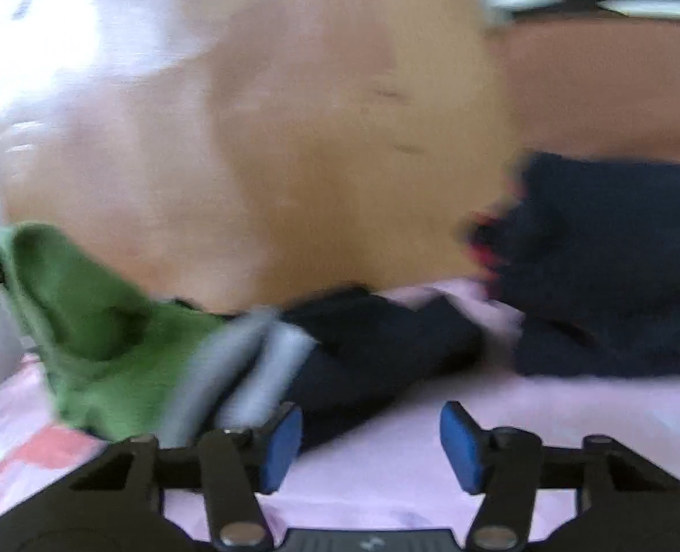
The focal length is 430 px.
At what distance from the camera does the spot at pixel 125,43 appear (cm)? Roughly 39.6 centimeters.
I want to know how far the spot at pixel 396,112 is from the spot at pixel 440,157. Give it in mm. Roughly 59 millimeters.
